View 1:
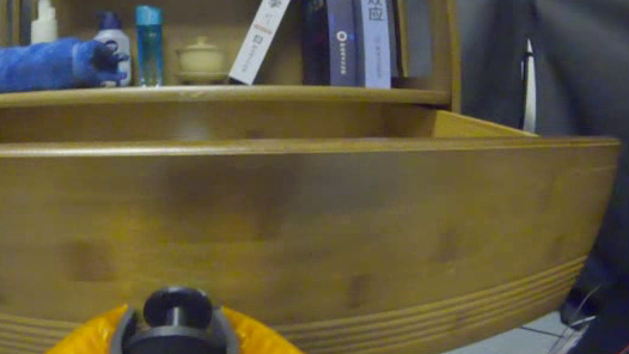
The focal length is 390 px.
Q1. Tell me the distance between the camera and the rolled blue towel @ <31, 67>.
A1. Looks like 0.297m.

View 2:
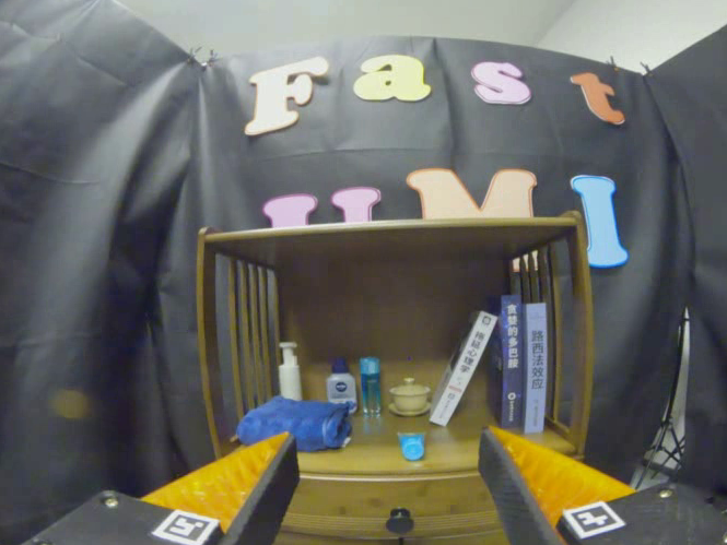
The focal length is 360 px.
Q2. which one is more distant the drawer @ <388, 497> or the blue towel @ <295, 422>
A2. The farther one is the blue towel.

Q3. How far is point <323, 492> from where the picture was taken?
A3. The depth is 0.411m.

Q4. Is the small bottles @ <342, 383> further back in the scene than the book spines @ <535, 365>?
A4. yep

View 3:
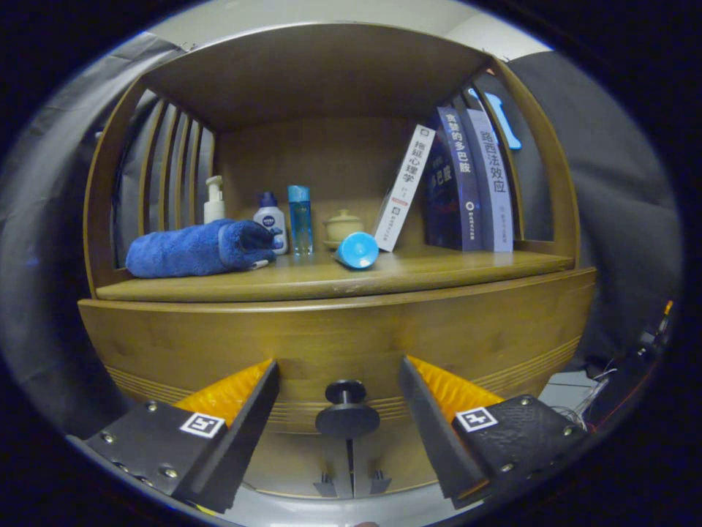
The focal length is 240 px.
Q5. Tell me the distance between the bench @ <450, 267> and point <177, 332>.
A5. I'd say 0.223m.

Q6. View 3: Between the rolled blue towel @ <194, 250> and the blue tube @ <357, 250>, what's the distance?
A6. roughly 0.161m

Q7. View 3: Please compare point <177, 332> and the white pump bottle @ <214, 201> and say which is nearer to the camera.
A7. Closer: point <177, 332>

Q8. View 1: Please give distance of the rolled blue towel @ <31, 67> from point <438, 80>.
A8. That's roughly 0.424m.

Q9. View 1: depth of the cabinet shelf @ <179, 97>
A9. Roughly 0.309m.

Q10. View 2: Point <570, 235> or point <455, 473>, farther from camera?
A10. Probably point <570, 235>.

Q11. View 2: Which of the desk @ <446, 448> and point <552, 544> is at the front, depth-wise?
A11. Point <552, 544> is nearer.

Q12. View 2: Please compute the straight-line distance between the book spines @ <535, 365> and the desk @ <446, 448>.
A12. 0.210m or so.

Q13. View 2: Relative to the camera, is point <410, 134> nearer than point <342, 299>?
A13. nope

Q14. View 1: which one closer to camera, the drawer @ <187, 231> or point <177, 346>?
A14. It's point <177, 346>.

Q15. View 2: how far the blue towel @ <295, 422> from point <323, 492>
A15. Around 0.137m.

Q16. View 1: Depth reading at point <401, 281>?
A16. It's roughly 0.171m from the lens.

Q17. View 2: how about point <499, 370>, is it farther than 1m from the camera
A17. nope

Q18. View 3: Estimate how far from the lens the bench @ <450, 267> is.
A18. The depth is 0.188m.

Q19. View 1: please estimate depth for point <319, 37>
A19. 0.509m.

